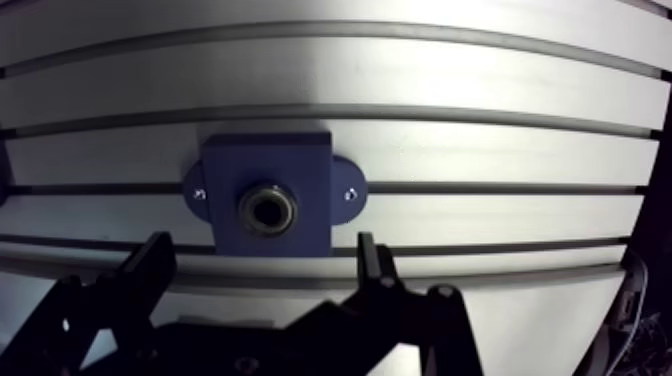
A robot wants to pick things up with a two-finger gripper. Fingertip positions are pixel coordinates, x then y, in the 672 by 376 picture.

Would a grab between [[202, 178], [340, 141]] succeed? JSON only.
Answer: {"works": true}

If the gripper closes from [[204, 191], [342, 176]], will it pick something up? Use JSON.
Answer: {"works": true}

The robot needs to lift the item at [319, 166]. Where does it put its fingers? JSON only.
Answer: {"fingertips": [[203, 192], [343, 191]]}

